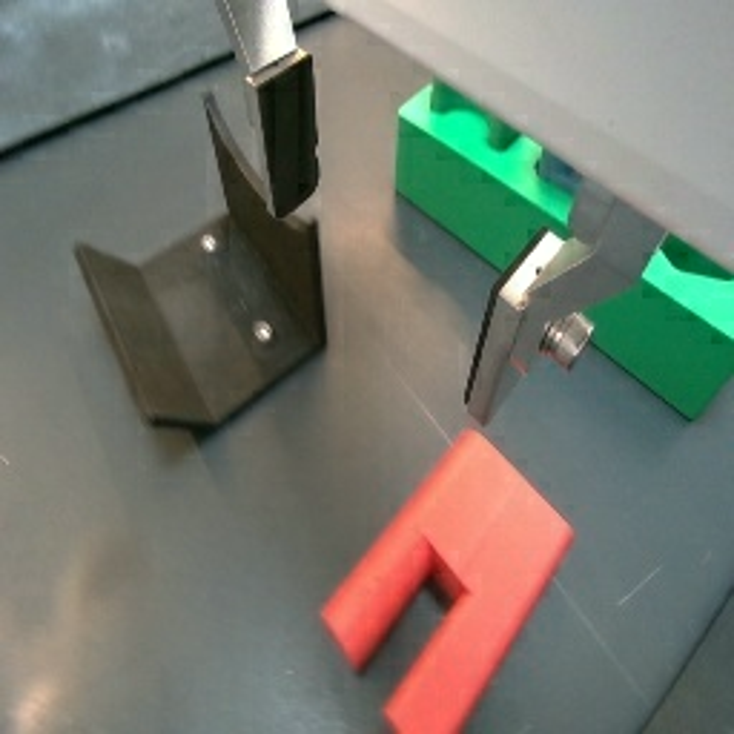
depth of the spot at (528, 265): 10.8 centimetres.
foreground pick, the spot at (391, 199) vs the spot at (55, 620): The spot at (55, 620).
closer to camera (the spot at (285, 526) vs the spot at (397, 213)): The spot at (285, 526).
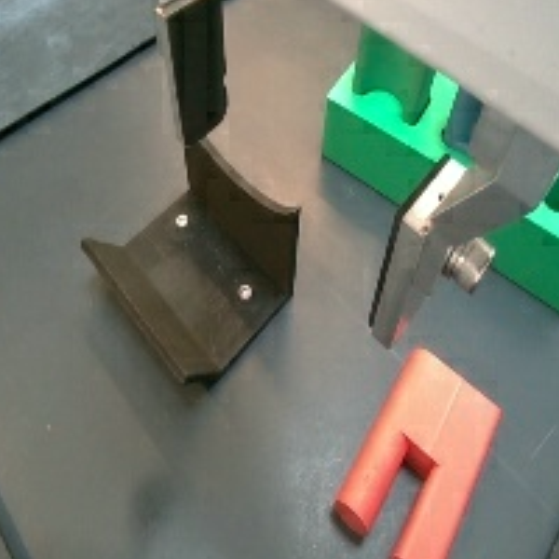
depth of the spot at (191, 65): 15.2 centimetres.
foreground pick, the spot at (132, 398) vs the spot at (20, 110): The spot at (132, 398).
closer to camera (the spot at (359, 308) vs the spot at (443, 364)): The spot at (443, 364).
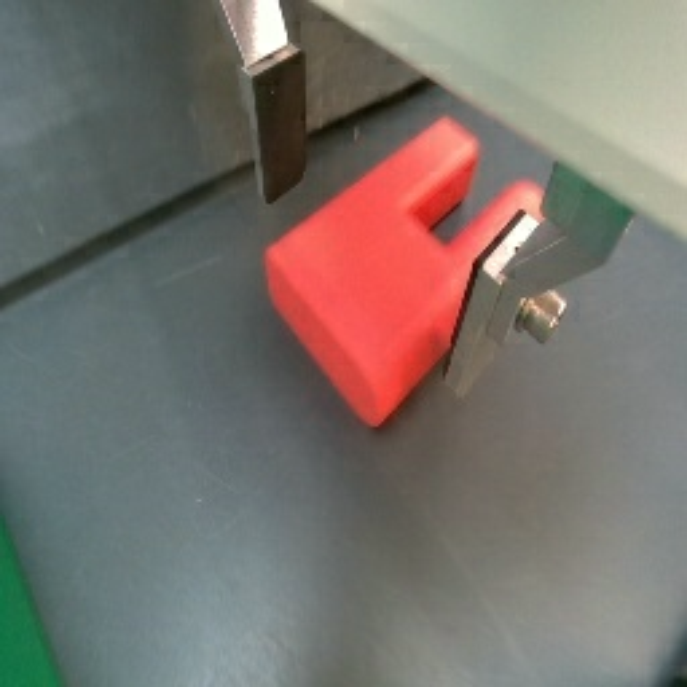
depth of the spot at (575, 446): 14.7 centimetres.
foreground pick, the spot at (44, 106) vs the spot at (543, 116): The spot at (543, 116).
closer to camera (the spot at (68, 296) vs the spot at (631, 460)): The spot at (631, 460).
